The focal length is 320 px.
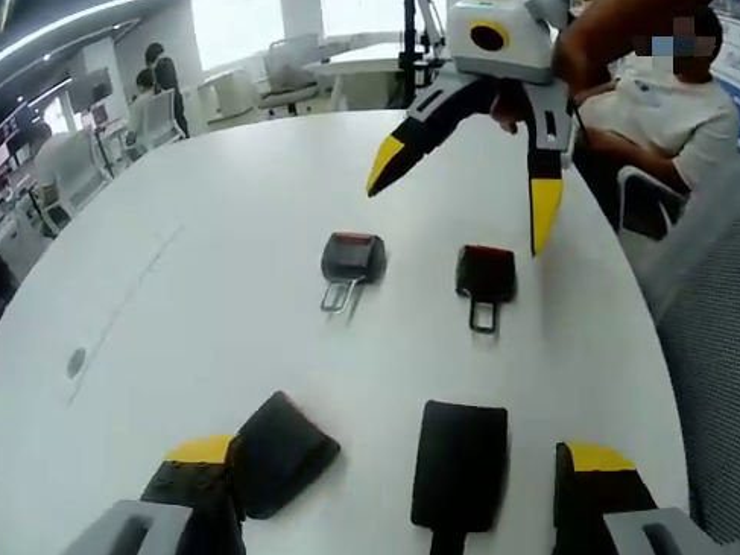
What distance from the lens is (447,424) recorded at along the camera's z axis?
0.163m

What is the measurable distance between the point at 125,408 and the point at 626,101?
1.321m

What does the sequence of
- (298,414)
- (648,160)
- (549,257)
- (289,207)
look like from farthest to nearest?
(648,160) > (289,207) > (549,257) > (298,414)

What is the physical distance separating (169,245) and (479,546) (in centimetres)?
47.1

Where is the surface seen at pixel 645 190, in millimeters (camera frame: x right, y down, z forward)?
(803, -274, 675)

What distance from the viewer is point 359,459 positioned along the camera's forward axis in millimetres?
180

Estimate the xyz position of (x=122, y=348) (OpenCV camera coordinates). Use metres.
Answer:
(-0.265, 0.070, 0.263)

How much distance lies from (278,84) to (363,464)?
334.5 cm

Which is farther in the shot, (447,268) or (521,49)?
(447,268)

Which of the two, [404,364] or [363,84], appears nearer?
[404,364]

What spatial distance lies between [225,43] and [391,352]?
577.2cm

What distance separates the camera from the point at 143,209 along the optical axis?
1.642 feet

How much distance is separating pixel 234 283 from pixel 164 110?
3550mm

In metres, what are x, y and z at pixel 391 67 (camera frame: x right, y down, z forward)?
(0.111, -1.336, 1.743)

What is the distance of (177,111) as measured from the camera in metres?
2.829

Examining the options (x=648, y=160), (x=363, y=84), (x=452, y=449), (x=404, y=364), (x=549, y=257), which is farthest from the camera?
(x=363, y=84)

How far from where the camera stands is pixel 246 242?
1.182ft

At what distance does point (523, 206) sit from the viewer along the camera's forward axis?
1.176 feet

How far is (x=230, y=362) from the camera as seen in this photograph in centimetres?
24.3

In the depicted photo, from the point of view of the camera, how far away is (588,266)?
276mm

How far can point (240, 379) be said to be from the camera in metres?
0.231

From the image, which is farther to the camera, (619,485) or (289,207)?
(289,207)

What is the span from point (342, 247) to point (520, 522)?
257 mm
